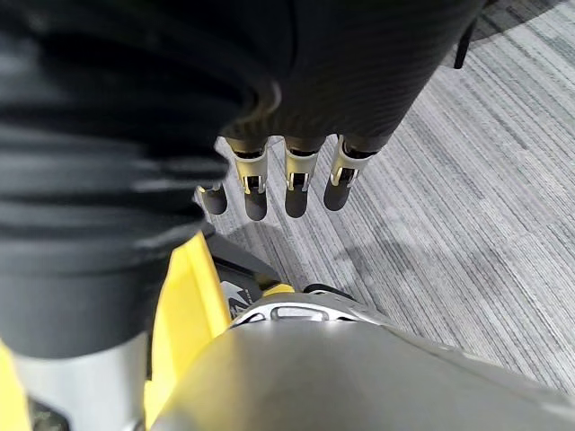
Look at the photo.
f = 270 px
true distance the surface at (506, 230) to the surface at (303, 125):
22.3 inches
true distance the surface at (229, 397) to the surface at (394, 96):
3.9 inches
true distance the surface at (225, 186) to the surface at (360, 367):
25.8 inches
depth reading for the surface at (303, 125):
3.1 inches
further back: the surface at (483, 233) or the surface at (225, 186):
The surface at (225, 186)
